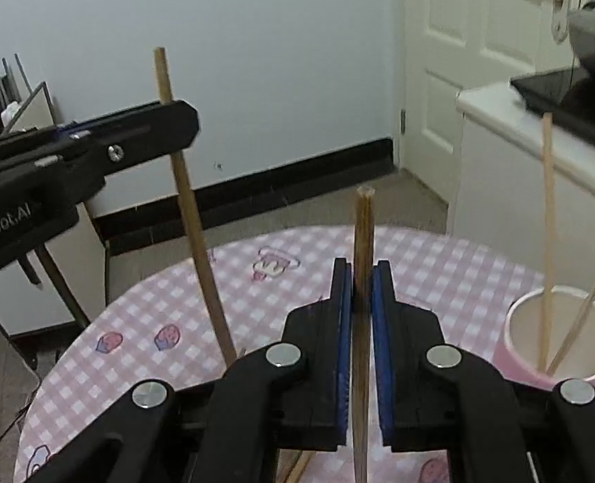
The camera depth at pixel (x=244, y=150) is 67.9 inches.
The camera depth at pixel (x=263, y=47) is 58.6 inches.
The camera depth at pixel (x=214, y=9) is 53.3 inches.
